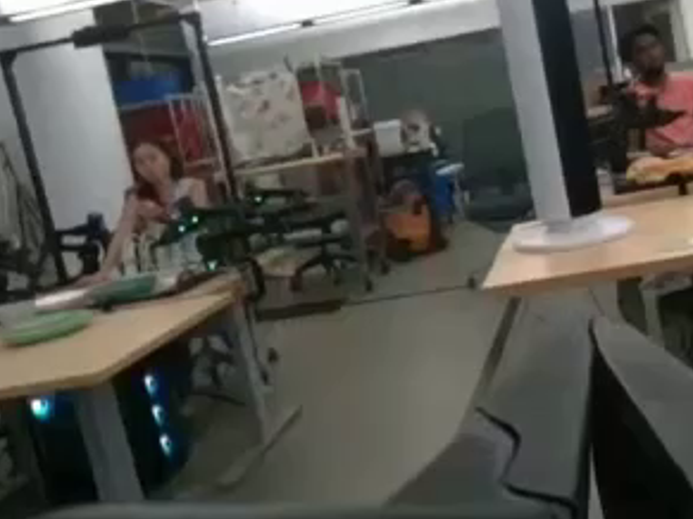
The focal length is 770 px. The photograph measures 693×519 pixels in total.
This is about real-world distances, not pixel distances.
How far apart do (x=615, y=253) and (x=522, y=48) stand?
1.750ft

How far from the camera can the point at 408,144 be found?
17.031 feet

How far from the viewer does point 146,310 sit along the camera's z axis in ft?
8.605

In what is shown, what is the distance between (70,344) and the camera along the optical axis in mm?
2395

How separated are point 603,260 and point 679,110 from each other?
123.7 cm

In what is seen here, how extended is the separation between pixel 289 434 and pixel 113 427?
3.010 feet

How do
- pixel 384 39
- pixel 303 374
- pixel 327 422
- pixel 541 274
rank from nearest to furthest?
1. pixel 541 274
2. pixel 327 422
3. pixel 303 374
4. pixel 384 39

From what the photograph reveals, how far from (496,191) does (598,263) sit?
3235 mm

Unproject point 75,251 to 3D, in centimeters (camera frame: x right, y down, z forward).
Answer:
(-108.1, -4.3, 348.4)

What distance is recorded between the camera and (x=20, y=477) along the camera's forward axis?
130.59 inches

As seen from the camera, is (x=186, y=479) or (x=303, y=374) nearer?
(x=186, y=479)

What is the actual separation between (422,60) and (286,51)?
915 millimetres

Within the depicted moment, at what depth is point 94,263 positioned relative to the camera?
346.0cm

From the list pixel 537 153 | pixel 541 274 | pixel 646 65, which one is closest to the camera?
pixel 541 274

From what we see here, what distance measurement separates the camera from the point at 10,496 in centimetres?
320.9

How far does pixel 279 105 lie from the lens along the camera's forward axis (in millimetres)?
5291

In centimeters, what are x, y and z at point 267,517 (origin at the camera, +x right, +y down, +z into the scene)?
(-0.3, 1.2, 3.7)

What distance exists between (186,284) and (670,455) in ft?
9.476

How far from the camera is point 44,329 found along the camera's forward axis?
2510 millimetres

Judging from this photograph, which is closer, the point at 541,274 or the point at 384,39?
the point at 541,274

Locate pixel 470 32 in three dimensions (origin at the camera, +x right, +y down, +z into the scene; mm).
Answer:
(811, -1502, 4980)

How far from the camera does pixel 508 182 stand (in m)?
4.659

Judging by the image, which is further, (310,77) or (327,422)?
(310,77)
